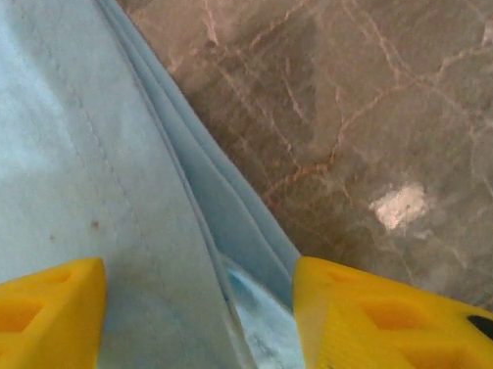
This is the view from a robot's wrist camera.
> which way to nudge the arm for the cloth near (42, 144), left or right
Left.
> how far ahead of the gripper tips is the cloth along its axis
No need to be exact.
23 mm.
